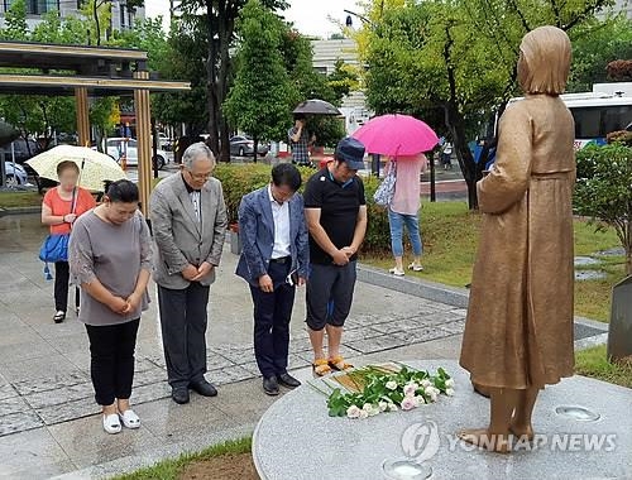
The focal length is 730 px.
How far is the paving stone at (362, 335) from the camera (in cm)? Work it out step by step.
Edge pixels: (342, 337), (384, 332)
Real size ≈ 38.4 cm
Apparent size = √((384 − 342)² + (337 − 332)²) = 42 px
Distance from the camera = focal length × real size / apparent size = 730 × 38.4 / 42 = 667.4 cm
